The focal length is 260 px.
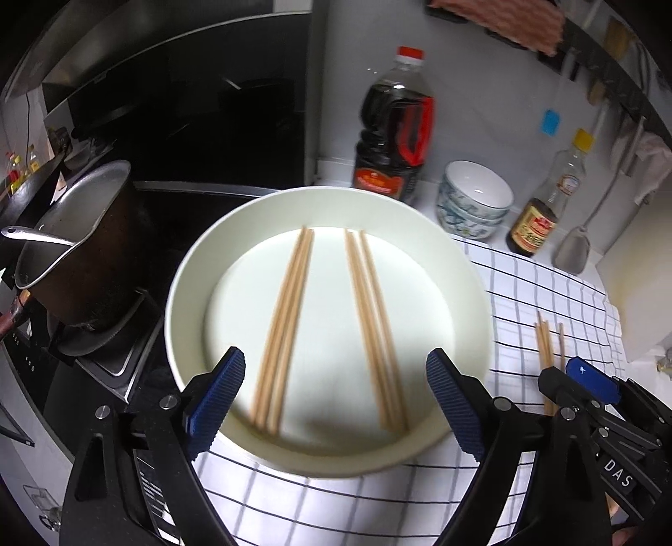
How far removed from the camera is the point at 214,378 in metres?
0.08

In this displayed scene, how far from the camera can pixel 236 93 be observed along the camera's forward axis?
0.27 meters

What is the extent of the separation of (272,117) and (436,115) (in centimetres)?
24.9

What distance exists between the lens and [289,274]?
27.6 centimetres

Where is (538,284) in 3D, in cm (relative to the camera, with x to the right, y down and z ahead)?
(33.2, 0.5, 32.7)

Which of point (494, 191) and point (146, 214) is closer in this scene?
point (146, 214)

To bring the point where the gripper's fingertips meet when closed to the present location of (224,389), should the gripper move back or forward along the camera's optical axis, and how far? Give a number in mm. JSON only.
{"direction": "back", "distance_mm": 44}

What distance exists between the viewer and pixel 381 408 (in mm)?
202

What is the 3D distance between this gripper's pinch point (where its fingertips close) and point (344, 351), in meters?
0.11

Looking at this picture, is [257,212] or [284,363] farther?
[257,212]

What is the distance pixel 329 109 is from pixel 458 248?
0.30 m

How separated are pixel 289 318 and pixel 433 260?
6.91 inches

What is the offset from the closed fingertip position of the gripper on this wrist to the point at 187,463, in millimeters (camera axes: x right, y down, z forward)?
(-38, 12, -85)

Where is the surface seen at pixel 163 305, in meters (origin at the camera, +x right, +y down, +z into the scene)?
(-0.211, 0.030, 0.263)

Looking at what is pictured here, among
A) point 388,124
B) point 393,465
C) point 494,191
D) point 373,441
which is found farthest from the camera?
point 494,191

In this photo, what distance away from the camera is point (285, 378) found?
0.21 meters

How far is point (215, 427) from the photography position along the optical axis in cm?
7.4

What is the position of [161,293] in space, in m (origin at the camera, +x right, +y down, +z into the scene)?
(-0.221, 0.016, 0.274)

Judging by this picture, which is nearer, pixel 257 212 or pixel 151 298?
pixel 151 298

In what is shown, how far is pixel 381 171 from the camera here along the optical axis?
0.31m

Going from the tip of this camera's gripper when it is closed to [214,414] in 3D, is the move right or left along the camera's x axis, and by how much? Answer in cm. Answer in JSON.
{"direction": "left", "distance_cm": 4.3}

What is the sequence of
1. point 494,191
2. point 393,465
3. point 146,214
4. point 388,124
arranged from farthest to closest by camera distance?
point 494,191, point 388,124, point 146,214, point 393,465

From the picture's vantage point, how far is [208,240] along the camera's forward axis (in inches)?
9.26

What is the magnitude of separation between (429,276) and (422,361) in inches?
4.28

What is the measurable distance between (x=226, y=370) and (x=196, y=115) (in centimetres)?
40.5

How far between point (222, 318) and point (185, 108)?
342 mm

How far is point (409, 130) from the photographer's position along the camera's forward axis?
273mm
